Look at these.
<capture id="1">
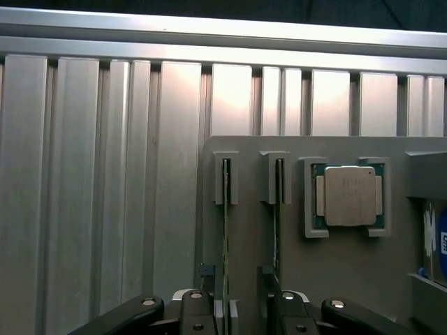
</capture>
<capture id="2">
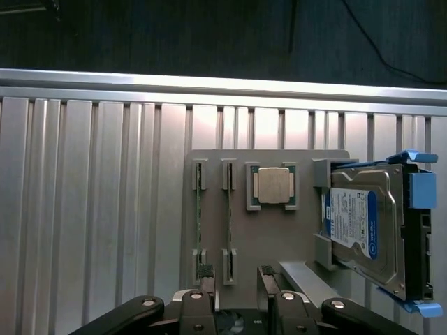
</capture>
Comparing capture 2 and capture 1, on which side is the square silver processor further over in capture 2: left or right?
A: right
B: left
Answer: B
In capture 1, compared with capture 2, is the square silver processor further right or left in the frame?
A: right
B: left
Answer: A
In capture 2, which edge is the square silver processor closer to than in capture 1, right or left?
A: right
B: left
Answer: B
